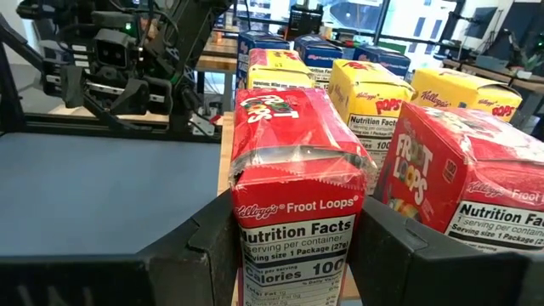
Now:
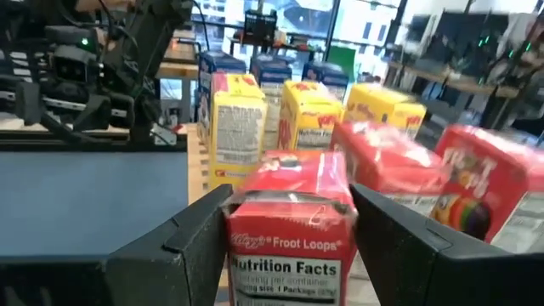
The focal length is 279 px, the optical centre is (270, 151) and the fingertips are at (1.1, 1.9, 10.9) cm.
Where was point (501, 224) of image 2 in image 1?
out of view
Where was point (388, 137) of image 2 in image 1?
[481, 122]
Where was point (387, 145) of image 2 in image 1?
[482, 132]
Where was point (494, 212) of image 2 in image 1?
out of view
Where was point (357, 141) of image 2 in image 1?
[434, 124]
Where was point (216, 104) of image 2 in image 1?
[251, 79]
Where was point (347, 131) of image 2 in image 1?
[419, 112]
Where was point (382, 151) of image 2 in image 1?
[471, 139]
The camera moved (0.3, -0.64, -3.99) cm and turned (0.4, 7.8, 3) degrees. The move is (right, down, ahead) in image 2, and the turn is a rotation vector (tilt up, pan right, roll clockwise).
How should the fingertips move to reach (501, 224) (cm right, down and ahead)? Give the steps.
Same point in image 1: out of view, so can't triangulate
Depth ≈ 16.7 cm
Right of the camera ≈ 14.0 cm
Down from the camera ≈ 4.5 cm
Offset = (right, down, depth) − fingertips = (14.0, 4.5, 16.7) − (1.1, 1.9, 10.9) = (12.9, 2.6, 5.8) cm
Between the fingers? no
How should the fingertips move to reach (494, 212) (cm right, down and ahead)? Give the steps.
Same point in image 1: out of view, so can't triangulate
Depth ≈ 16.9 cm
Right of the camera ≈ 13.8 cm
Down from the camera ≈ 3.7 cm
Offset = (right, down, depth) − fingertips = (13.8, 3.7, 16.9) − (1.1, 1.9, 10.9) = (12.7, 1.8, 6.0) cm
Between the fingers? no
